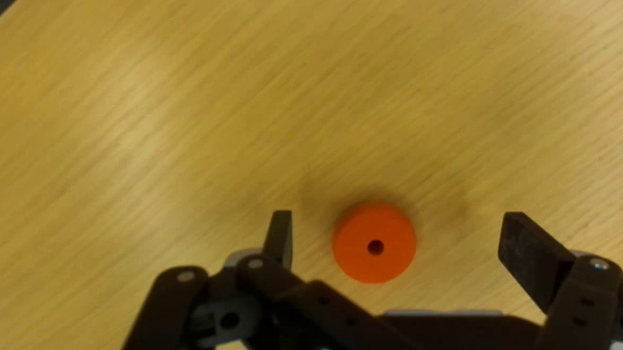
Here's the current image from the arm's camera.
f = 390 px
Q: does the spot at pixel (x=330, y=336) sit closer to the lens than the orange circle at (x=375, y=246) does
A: Yes
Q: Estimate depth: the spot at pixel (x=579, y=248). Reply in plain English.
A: I'd estimate 17.9cm.
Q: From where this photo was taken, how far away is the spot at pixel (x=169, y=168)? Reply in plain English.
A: Approximately 17.5cm.
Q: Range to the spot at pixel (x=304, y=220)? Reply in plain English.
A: Maybe 17.9cm.
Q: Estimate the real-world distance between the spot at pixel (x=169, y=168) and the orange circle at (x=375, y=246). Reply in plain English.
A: They're about 9.8cm apart.
